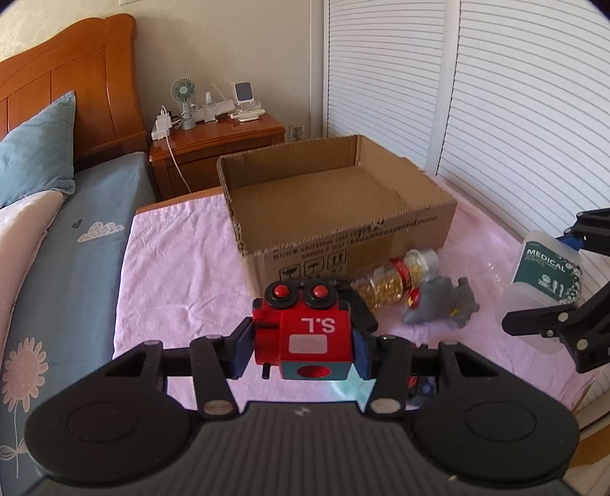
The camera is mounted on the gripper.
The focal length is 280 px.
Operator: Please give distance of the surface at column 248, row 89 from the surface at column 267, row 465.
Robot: 114.3 cm
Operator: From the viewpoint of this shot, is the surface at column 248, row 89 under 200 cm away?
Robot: Yes
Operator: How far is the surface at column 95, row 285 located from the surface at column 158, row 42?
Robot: 104.0 cm
